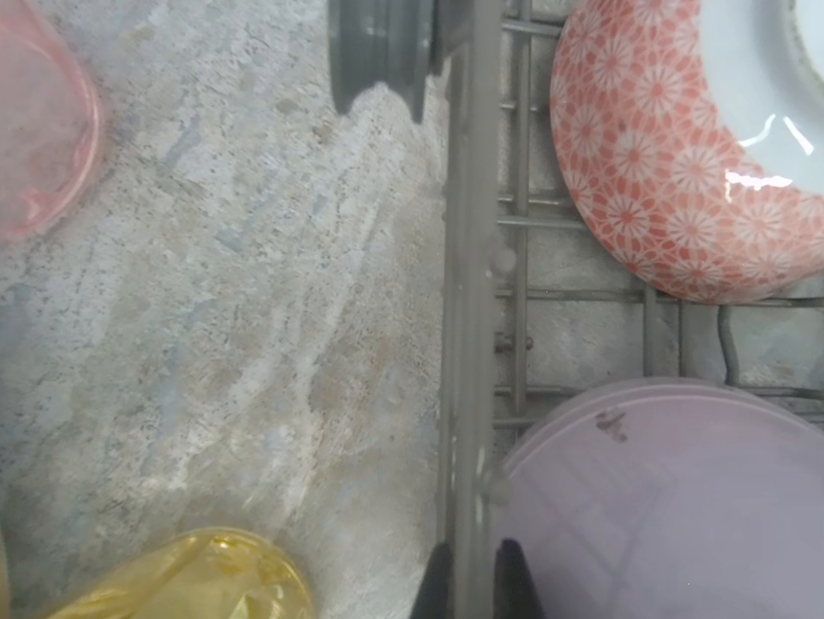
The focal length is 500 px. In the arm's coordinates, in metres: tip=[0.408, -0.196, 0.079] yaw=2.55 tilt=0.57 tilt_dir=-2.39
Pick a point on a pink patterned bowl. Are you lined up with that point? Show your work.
Pink patterned bowl: at (763, 45)
Spot straight below the gripper: (438, 473)
Offset right in the picture ≈ 0.071 m
Offset up in the picture ≈ 0.104 m
Picture right, in the arm's axes = (cos(yaw), sin(yaw)) = (cos(2.55), sin(2.55)) = (-0.830, 0.558)
Picture up, in the arm's axes = (-sin(yaw), cos(yaw)) = (-0.558, -0.830)
Move = offset right × picture right + offset up × picture up = 0.071 × (-0.830, 0.558) + 0.104 × (-0.558, -0.830) = (-0.117, -0.047) m
Goal = tip + move = (0.408, -0.196) + (-0.117, -0.047) = (0.291, -0.243) m
Length of the move = √((-0.117)² + (-0.047)²) = 0.126 m
Lined up (within 0.02 m)? 0.126 ≥ 0.02, so no
